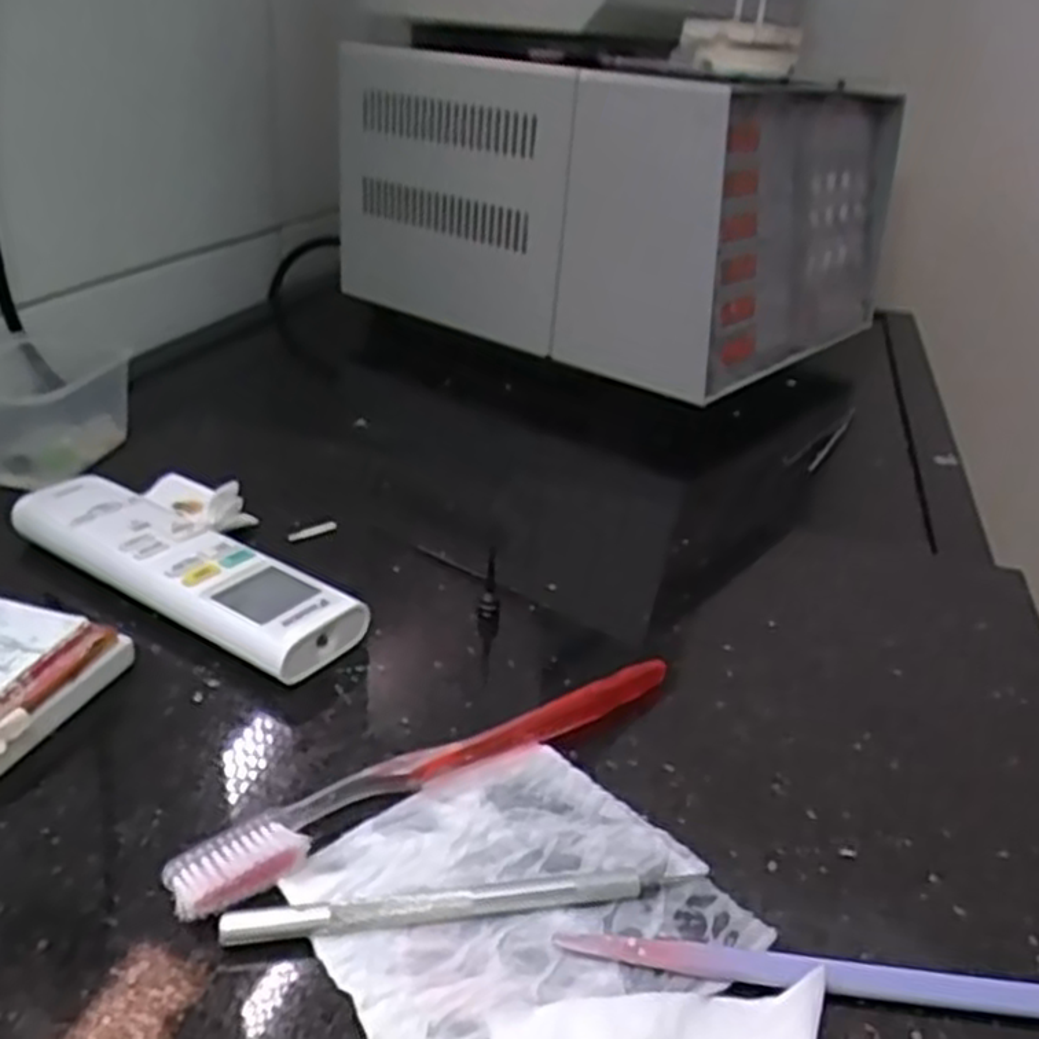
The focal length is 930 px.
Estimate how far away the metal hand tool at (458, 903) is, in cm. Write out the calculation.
Edges: (219, 931), (702, 876)
Actual size across the line of sight ≈ 13.7 cm
Size in the image = √((702 − 219)² + (931 − 876)²) = 486 px
Depth = focal length × actual size ÷ size in the image = 930 × 13.7 ÷ 486 = 26.2 cm
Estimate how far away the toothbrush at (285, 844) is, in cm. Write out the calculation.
Edges: (174, 900), (655, 659)
Actual size across the line of sight ≈ 17.9 cm
Size in the image = √((655 − 174)² + (900 − 659)²) = 538 px
Depth = focal length × actual size ÷ size in the image = 930 × 17.9 ÷ 538 = 30.9 cm
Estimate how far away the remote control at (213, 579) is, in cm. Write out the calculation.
Edges: (22, 495), (342, 654)
Actual size across the line of sight ≈ 15.0 cm
Size in the image = √((342 − 22)² + (654 − 495)²) = 357 px
Depth = focal length × actual size ÷ size in the image = 930 × 15.0 ÷ 357 = 39.1 cm
